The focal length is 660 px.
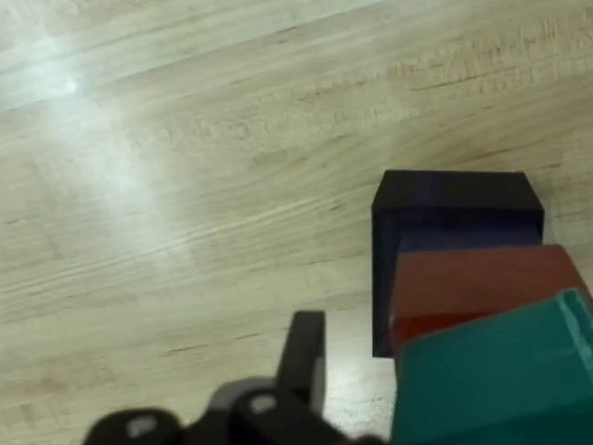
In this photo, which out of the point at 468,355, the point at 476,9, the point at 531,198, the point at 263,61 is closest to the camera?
the point at 468,355

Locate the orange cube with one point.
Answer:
[485,280]

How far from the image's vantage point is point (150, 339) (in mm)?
381

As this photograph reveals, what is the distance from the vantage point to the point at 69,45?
34.3cm

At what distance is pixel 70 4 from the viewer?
33.7cm

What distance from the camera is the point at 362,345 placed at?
352 millimetres

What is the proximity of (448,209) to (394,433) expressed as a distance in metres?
0.132

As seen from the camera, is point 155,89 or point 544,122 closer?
point 544,122

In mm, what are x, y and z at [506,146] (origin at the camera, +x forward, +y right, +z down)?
(306, 99, -36)

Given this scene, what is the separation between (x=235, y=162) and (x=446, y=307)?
0.653 feet

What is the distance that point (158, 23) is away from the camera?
0.330m

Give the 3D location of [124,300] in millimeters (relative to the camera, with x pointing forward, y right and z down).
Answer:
(378, -93, 43)

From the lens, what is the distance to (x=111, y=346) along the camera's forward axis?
0.389 m

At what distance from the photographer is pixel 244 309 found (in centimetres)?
36.3

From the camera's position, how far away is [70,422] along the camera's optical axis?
41.0 centimetres

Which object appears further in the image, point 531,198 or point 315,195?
point 315,195

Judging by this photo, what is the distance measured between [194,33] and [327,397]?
200mm

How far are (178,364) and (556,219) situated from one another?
0.221 metres

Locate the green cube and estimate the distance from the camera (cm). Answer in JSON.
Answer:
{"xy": [504, 382], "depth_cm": 12.2}
